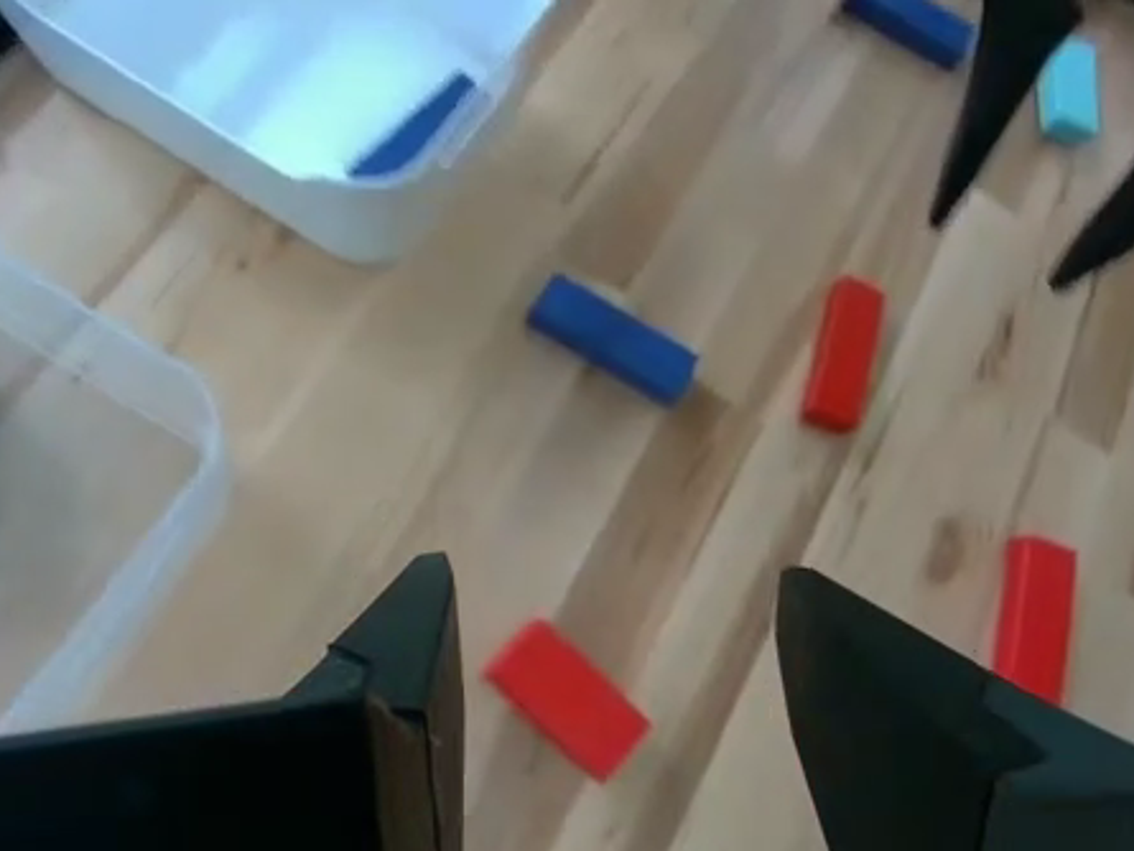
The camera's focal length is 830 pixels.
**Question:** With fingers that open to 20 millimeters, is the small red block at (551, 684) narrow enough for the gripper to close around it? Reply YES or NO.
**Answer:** NO.

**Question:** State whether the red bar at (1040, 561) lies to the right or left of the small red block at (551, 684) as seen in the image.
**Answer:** right

